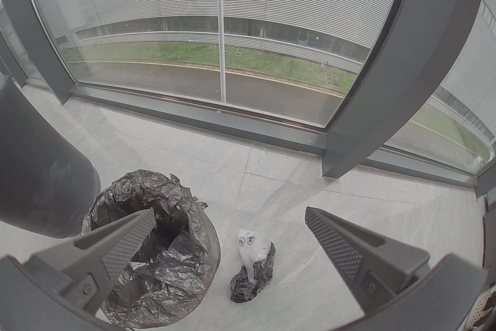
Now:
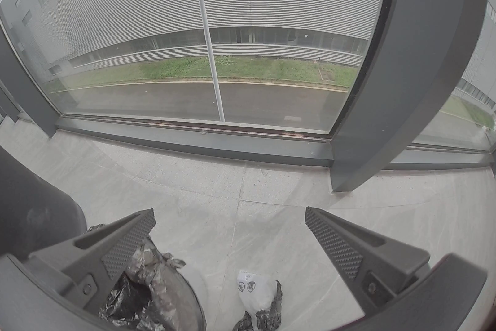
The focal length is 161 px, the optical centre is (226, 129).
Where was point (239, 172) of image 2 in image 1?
[246, 149]
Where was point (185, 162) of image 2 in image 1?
[199, 135]
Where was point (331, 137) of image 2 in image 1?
[327, 131]
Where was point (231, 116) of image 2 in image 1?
[240, 101]
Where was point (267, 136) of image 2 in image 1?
[273, 122]
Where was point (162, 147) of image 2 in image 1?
[179, 120]
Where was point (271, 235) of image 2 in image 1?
[268, 203]
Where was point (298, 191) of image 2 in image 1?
[293, 171]
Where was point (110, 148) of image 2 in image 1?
[127, 117]
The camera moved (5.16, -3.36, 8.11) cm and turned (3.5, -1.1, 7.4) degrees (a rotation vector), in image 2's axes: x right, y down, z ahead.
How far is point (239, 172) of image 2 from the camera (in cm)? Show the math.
Match in image 1: (246, 149)
Lens distortion: small
With the camera's turn undone = (246, 149) rotated by (-3.5, 1.1, -7.4) degrees = (252, 156)
Shift in y = 156 - 172 = -16 px
Pixels from centre = 156 - 129 = 27 px
Depth = (focal length · move down - pixels from centre · move ahead) / shift = (161 · (-3.36) - 27 · 8.11) / (-16) = (-540.96 - 218.97) / (-16) = -759.93 / (-16) = 47.5 cm
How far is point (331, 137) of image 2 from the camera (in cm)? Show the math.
Match in image 1: (327, 131)
Lens distortion: too large to triangulate
Estimated depth ≈ 43.8 cm
